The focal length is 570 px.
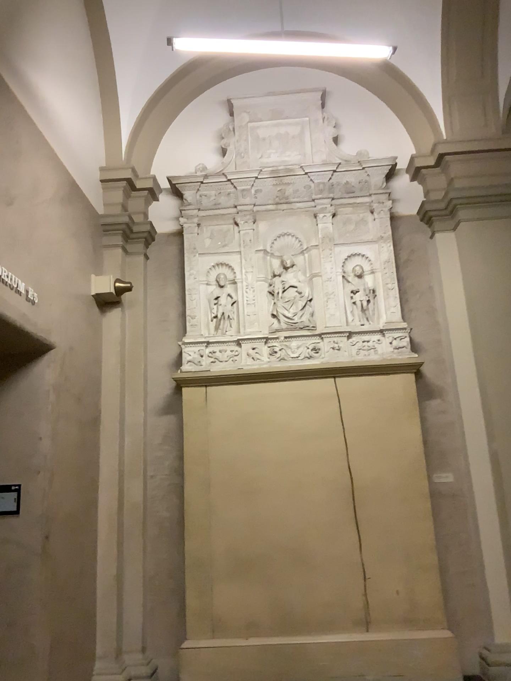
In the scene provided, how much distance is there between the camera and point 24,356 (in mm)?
4082

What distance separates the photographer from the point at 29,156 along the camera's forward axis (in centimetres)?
386

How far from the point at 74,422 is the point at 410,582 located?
3023 millimetres

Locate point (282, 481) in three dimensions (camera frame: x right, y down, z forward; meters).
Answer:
(0.24, 1.30, 4.98)

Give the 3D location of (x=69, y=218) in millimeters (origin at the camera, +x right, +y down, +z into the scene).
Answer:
(-1505, -936, 4617)

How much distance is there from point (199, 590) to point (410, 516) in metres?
1.89

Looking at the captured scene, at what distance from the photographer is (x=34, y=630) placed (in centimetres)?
368

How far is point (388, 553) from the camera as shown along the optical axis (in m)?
4.77

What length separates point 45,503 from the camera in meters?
4.00

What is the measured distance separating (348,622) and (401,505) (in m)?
1.04

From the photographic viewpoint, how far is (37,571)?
12.5 ft

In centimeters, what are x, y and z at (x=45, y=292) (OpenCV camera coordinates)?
(-151, -29, 409)

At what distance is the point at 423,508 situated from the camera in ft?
15.9

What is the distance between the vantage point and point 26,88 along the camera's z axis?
391 cm

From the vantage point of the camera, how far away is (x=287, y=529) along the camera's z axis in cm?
488

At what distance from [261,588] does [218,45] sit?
4.19 m

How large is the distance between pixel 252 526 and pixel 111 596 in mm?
1302
